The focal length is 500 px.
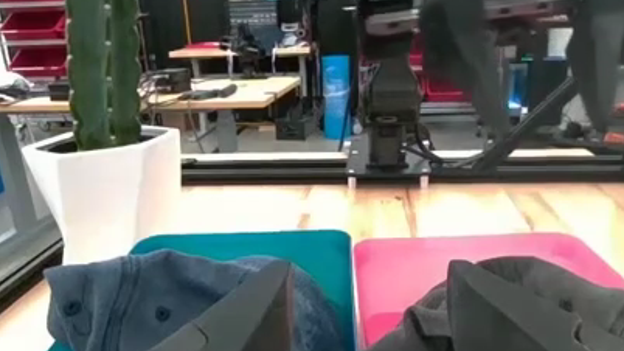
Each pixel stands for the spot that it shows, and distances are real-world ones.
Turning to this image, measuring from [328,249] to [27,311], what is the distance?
29.0 centimetres

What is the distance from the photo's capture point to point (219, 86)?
225.6cm

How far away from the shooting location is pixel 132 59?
1.625 feet

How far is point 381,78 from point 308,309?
44.7 centimetres

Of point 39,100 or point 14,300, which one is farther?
point 39,100

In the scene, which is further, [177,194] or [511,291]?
[177,194]

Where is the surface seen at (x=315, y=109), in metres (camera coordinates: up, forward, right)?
(0.472, 3.653, 0.031)

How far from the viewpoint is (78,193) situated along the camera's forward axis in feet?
1.514

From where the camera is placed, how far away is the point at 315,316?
0.333 metres

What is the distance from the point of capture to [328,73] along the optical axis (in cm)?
362.8

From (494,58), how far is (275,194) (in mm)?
507

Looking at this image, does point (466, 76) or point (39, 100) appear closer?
point (466, 76)

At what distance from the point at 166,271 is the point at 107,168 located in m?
0.173

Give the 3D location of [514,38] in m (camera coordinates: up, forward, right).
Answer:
(0.078, 0.287, 0.116)

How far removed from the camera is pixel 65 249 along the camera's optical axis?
1.601 ft

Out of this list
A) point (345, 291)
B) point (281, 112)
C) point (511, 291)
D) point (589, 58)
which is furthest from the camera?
point (281, 112)

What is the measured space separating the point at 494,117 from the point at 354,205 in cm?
43.4

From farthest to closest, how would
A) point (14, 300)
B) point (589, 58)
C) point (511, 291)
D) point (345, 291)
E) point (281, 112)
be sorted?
point (281, 112), point (14, 300), point (345, 291), point (589, 58), point (511, 291)

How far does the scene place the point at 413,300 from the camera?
1.368ft

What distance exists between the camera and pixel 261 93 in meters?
2.108

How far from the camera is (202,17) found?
4483mm

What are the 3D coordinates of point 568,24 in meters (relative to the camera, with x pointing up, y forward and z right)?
(0.090, 0.296, 0.153)

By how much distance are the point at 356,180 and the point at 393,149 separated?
0.238 feet
